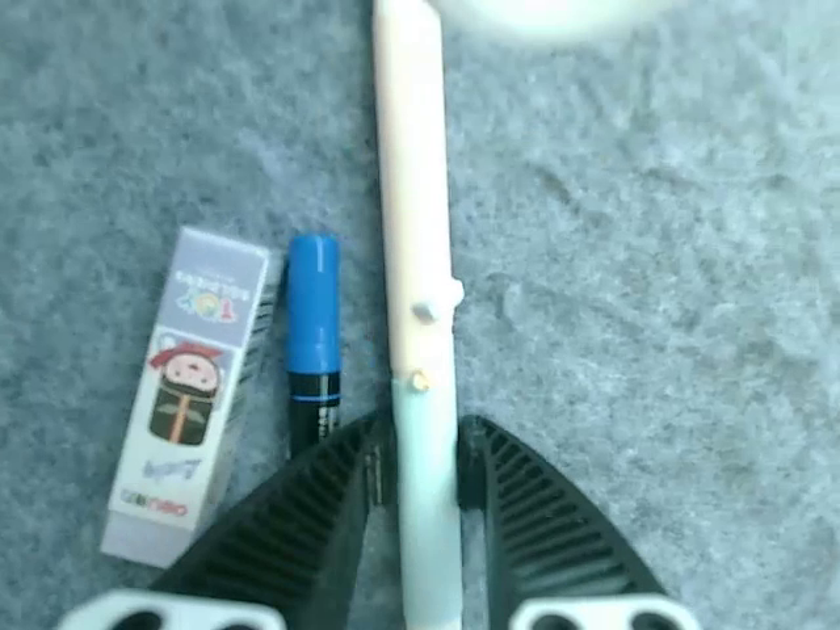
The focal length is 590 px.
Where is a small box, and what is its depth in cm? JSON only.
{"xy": [219, 292], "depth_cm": 10.1}
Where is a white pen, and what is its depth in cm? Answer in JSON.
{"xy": [424, 292], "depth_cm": 10.8}
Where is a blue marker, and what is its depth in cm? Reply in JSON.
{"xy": [313, 341], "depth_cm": 11.1}
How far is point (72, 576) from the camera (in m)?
0.12
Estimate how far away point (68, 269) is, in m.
0.11
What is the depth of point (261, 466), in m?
0.12
